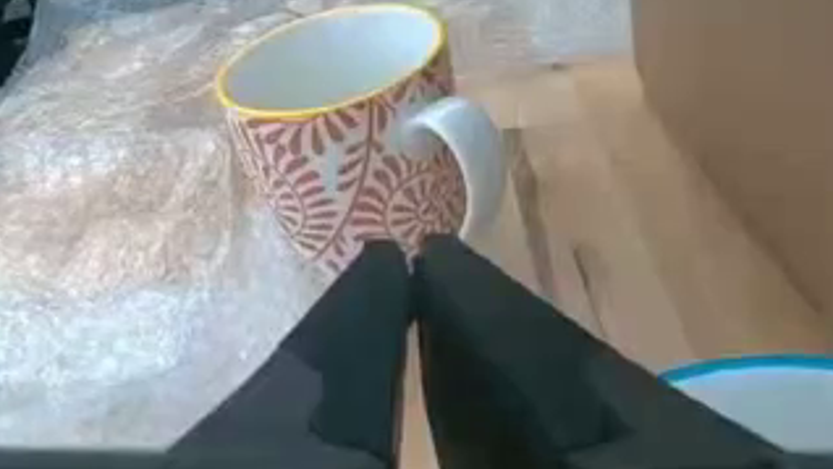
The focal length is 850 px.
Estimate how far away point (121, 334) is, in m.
0.337
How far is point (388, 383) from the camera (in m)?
0.067
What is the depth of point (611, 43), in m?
0.485
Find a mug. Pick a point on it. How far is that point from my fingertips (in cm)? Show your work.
Where the fingertips would meet: at (409, 266), depth ≈ 10.9 cm
Mug: at (370, 153), depth ≈ 26.9 cm
Forward = object depth - fingertip depth = 26.9 - 10.9 = 16.0 cm
Right of the fingertips ≈ 0.3 cm
Down from the fingertips ≈ -0.8 cm
Distance = √(forward² + right² + down²) = √(16.0² + 0.3² + (-0.8)²) = 16.0 cm
